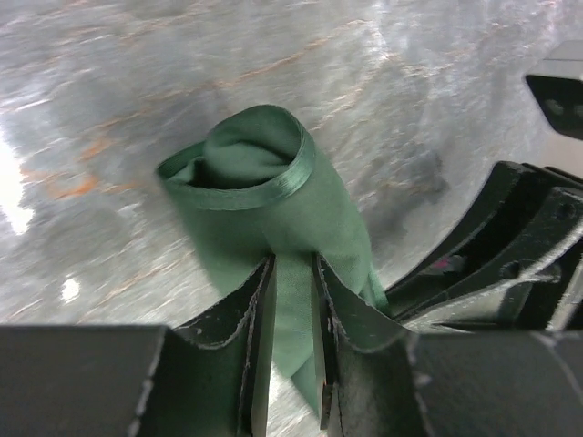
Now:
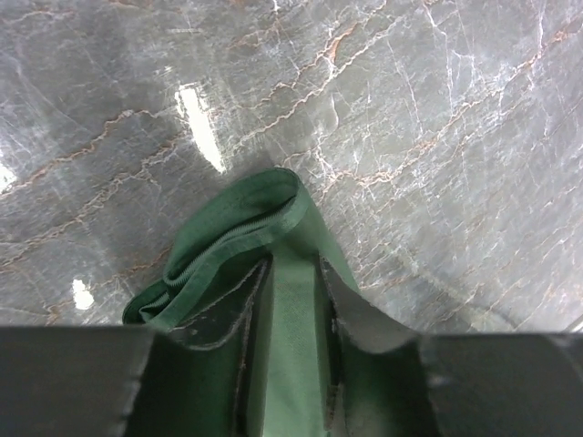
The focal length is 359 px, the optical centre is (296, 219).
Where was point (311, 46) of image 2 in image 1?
out of view
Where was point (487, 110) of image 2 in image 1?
[513, 38]
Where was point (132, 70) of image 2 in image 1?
out of view
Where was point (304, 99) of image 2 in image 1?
out of view
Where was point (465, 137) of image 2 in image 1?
[493, 57]
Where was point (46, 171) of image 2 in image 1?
out of view
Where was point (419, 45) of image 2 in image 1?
out of view
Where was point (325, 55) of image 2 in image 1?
out of view
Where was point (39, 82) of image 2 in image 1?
out of view
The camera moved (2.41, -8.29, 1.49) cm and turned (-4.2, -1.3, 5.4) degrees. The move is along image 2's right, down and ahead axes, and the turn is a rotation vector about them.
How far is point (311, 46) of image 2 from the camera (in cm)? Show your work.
Match in image 1: out of view, so can't triangulate
Depth by eye ≈ 13.0 cm
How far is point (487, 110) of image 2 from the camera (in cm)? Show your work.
Match in image 1: (513, 38)
Lens distortion: small
With the camera's turn undone = (513, 38) rotated by (4.2, 1.3, -5.4) degrees = (514, -21)
Disparity in y = -21 − 110 = -131 px
Pixels from centre = -21 − 219 = -240 px
Depth = (focal length × move down − pixels from centre × move ahead) ÷ disparity = (359 × (-8.29) − (-240) × 1.49) ÷ (-131) = (-2976.11 − (-357.6)) ÷ (-131) = -2618.51 ÷ (-131) = 20.0 cm
